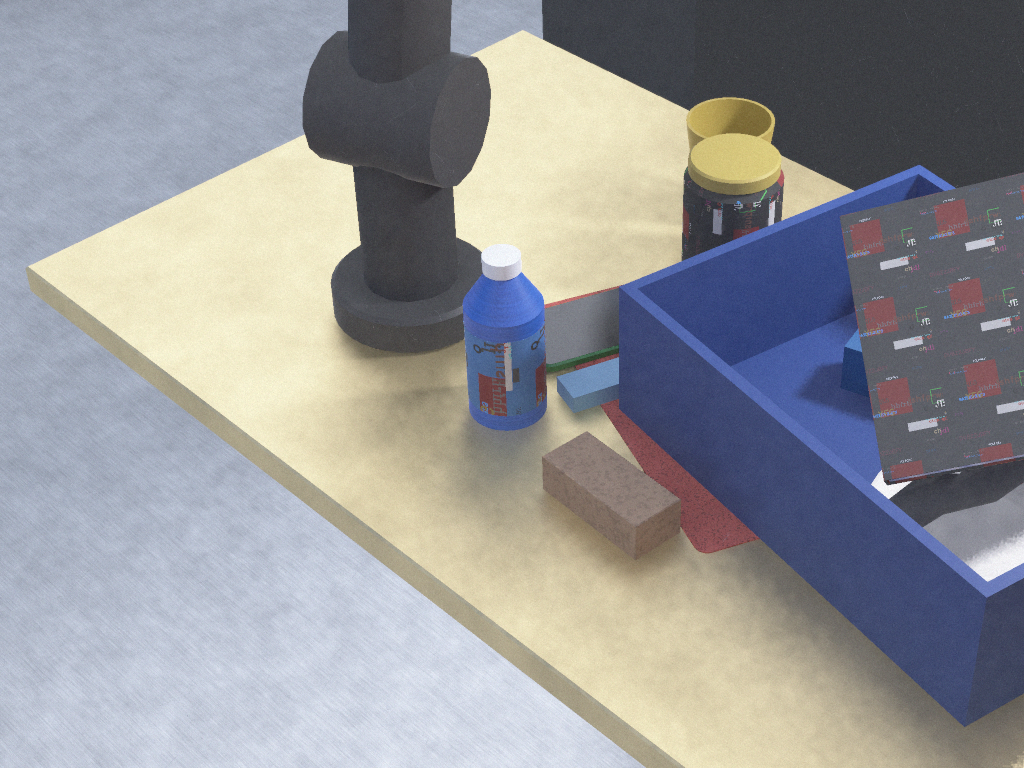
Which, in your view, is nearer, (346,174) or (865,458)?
(865,458)

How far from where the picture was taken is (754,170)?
1579 mm

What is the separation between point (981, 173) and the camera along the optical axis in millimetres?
2016

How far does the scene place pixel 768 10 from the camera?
7.027 feet

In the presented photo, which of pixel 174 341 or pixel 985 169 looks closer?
pixel 174 341

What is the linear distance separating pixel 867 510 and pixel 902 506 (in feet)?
0.284

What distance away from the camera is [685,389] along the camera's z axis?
1.415 meters

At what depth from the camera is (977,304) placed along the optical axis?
4.384 feet

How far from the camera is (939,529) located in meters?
1.390

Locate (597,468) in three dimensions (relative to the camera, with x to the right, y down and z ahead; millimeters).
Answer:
(64, 63, 1416)

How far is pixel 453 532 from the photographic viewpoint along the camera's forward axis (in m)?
1.417

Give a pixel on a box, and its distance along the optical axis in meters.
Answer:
(611, 495), 1.392 meters

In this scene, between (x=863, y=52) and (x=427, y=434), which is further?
(x=863, y=52)

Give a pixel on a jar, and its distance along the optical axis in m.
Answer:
[729,191], 1.574 m

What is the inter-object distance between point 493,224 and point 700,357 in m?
0.409

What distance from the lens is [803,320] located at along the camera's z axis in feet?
5.166

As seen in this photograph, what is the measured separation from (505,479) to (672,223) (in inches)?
14.78

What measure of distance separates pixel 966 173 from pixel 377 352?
0.767 metres

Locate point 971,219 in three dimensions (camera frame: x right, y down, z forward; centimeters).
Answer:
(32.7, -11.7, 135.6)
